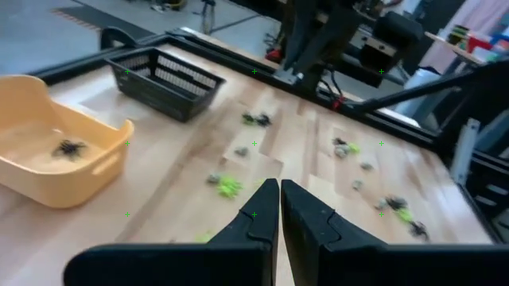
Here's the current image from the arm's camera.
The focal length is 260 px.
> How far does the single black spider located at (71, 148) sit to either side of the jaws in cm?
22.1cm to the left or so.
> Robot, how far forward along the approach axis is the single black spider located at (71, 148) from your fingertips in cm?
17.2cm along the approach axis.
